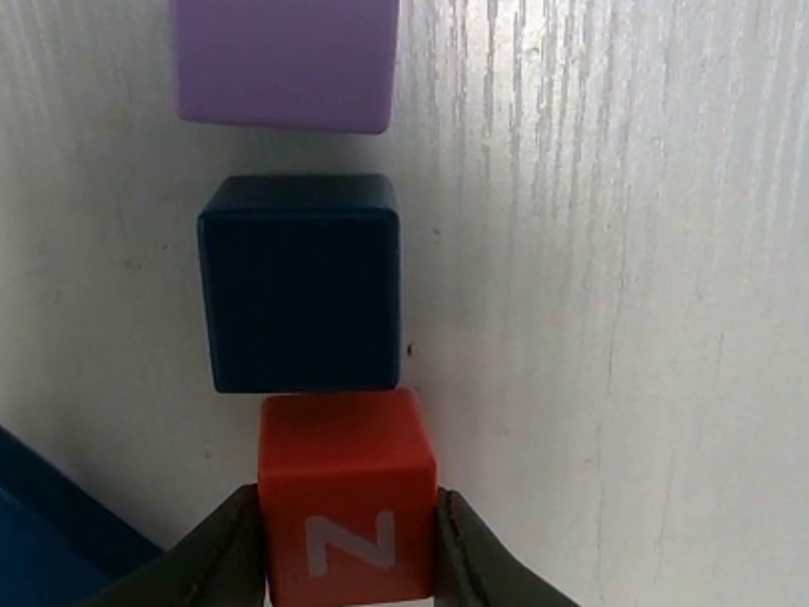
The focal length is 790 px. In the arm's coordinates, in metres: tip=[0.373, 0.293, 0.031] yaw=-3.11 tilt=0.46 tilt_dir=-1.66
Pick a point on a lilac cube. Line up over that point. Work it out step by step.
Lilac cube: at (286, 12)
Going straight down, the gripper lands at: (353, 506)
Offset right in the picture ≈ -0.008 m
Offset up in the picture ≈ 0.083 m
Picture right, in the arm's axes = (cos(yaw), sin(yaw)) = (cos(-3.11), sin(-3.11)) = (-1.000, -0.032)
Picture up, in the arm's axes = (-sin(yaw), cos(yaw)) = (0.032, -1.000)
Move = offset right · picture right + offset up · picture up = -0.008 · (-1.000, -0.032) + 0.083 · (0.032, -1.000) = (0.011, -0.083) m
Goal = tip + move = (0.373, 0.293) + (0.011, -0.083) = (0.384, 0.210) m
Distance to move = √(0.011² + (-0.083)²) = 0.084 m
Lined up to begin with (within 0.02 m)? 0.084 ≥ 0.02, so no
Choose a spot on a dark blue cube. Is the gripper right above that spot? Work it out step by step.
Dark blue cube: at (298, 252)
Going straight down, the gripper lands at: (353, 506)
Offset right in the picture ≈ -0.007 m
Offset up in the picture ≈ 0.051 m
Picture right, in the arm's axes = (cos(yaw), sin(yaw)) = (cos(-3.11), sin(-3.11)) = (-1.000, -0.032)
Picture up, in the arm's axes = (-sin(yaw), cos(yaw)) = (0.032, -1.000)
Move = offset right · picture right + offset up · picture up = -0.007 · (-1.000, -0.032) + 0.051 · (0.032, -1.000) = (0.009, -0.051) m
Goal = tip + move = (0.373, 0.293) + (0.009, -0.051) = (0.382, 0.242) m
Distance to move = √(0.009² + (-0.051)²) = 0.052 m
Lined up (within 0.02 m)? 0.052 ≥ 0.02, so no
